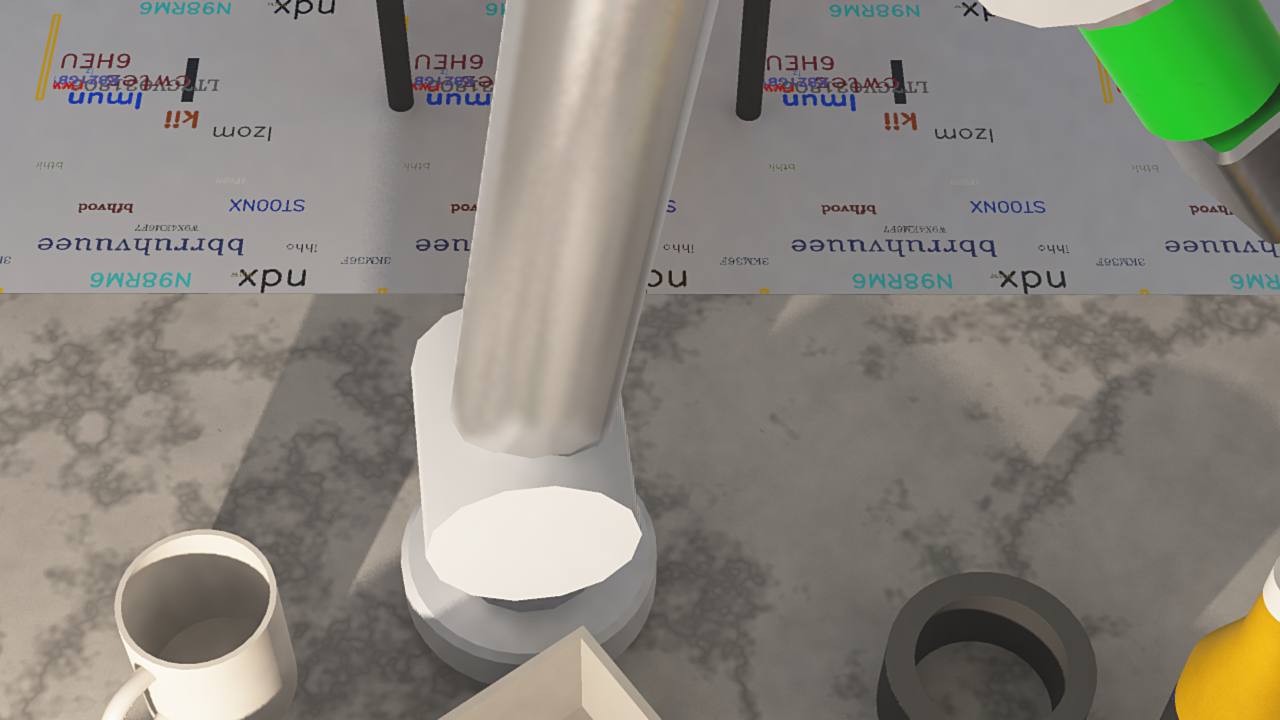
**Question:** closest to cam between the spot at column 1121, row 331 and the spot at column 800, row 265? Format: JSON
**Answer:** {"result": "spot at column 1121, row 331"}

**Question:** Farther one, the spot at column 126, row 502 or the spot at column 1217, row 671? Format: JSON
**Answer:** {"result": "spot at column 126, row 502"}

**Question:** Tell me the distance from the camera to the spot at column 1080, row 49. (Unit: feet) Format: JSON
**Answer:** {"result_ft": 8}

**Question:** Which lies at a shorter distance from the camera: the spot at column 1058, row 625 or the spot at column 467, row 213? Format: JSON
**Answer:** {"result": "spot at column 1058, row 625"}

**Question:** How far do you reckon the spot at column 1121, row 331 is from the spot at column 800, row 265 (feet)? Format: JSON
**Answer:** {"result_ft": 3}

